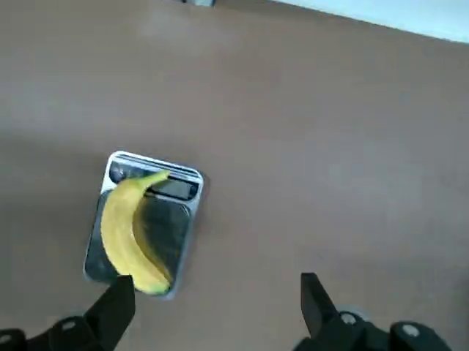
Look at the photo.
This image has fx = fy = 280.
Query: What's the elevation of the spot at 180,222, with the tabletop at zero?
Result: Approximately 2.2cm
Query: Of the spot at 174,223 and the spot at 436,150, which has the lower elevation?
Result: The spot at 436,150
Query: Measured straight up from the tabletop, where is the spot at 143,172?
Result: Approximately 2.5cm
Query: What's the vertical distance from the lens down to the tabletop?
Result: Approximately 43.6cm
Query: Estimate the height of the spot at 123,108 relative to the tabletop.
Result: Approximately 0.0cm
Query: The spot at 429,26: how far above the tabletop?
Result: Approximately 1.7cm
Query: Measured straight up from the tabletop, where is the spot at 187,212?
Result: Approximately 2.2cm
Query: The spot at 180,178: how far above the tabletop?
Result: Approximately 2.1cm
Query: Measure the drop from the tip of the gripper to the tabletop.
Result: Approximately 28.2cm
